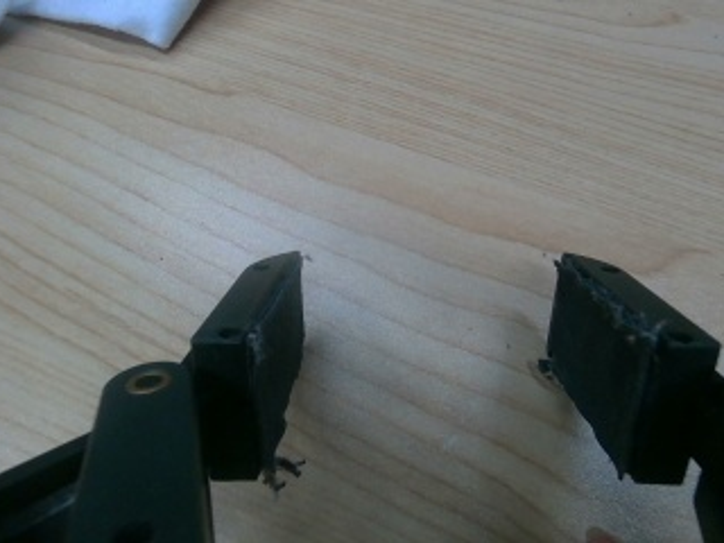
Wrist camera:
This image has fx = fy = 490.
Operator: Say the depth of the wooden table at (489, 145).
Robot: about 13.9 cm
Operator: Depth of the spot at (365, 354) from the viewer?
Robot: about 10.9 cm
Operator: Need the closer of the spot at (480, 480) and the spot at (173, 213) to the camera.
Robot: the spot at (480, 480)
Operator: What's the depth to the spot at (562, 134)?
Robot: about 14.0 cm
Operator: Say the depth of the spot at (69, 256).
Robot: about 12.4 cm
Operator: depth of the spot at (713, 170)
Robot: about 13.2 cm
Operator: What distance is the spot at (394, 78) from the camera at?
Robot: about 15.4 cm
